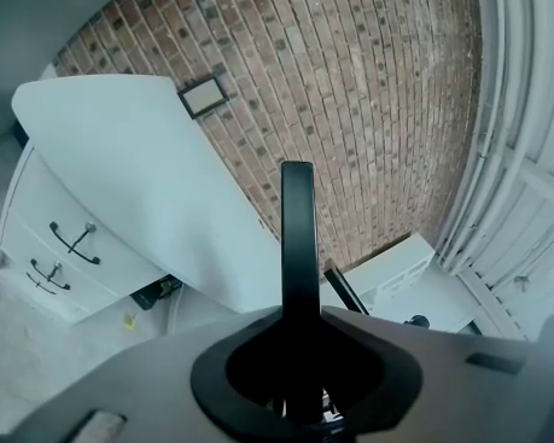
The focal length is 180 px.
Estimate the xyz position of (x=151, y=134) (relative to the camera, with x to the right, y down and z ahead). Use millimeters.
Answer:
(-259, -173, 318)

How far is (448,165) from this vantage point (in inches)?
43.31

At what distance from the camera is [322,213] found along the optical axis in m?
1.115

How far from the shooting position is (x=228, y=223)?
53.3cm

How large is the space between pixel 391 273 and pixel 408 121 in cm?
123.5

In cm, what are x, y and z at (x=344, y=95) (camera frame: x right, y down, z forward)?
(28.8, -55.9, 67.3)

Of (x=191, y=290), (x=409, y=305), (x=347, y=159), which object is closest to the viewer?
(x=347, y=159)

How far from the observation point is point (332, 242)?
4.401 ft

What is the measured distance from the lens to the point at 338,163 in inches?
35.55

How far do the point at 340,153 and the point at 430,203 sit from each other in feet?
4.030

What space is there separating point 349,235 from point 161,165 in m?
1.311

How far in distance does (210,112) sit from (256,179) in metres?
0.357

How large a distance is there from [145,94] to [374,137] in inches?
38.71

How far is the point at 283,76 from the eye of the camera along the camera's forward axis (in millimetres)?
589

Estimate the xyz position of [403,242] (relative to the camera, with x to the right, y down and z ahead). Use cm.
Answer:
(122.6, 21.0, 152.6)

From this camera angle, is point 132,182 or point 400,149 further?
point 400,149

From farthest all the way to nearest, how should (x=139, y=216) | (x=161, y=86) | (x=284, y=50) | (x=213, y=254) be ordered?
(x=284, y=50)
(x=161, y=86)
(x=213, y=254)
(x=139, y=216)

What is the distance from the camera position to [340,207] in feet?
3.666

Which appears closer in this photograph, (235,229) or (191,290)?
(235,229)

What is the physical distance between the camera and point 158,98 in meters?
0.391

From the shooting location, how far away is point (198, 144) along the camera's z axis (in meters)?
0.567

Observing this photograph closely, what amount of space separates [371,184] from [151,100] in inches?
44.83
